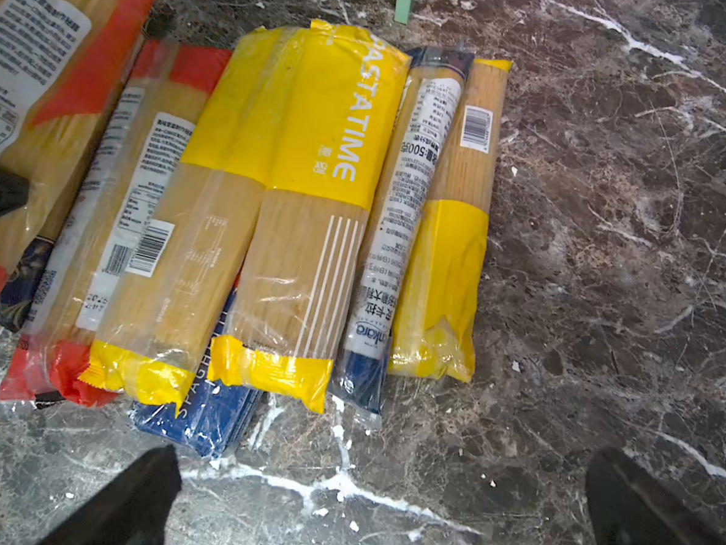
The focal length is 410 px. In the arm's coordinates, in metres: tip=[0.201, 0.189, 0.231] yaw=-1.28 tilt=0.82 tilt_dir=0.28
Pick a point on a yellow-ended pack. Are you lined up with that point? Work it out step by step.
Yellow-ended pack: pixel (272, 352)
Spot straight below the gripper: (371, 422)
Error right in the picture ≈ -0.059 m
Error up in the picture ≈ 0.037 m
Picture right, in the arm's axes = (cos(yaw), sin(yaw)) = (cos(-1.28), sin(-1.28)) = (0.287, -0.958)
Picture up, in the arm's axes = (-sin(yaw), cos(yaw)) = (0.958, 0.287)
Move = error right × picture right + error up × picture up = -0.059 × (0.287, -0.958) + 0.037 × (0.958, 0.287) = (0.019, 0.067) m
New position = tip + move = (0.201, 0.189) + (0.019, 0.067) = (0.220, 0.256) m
Distance to move = √(0.019² + 0.067²) = 0.070 m
Lined up (within 0.02 m)? 0.070 ≥ 0.02, so no
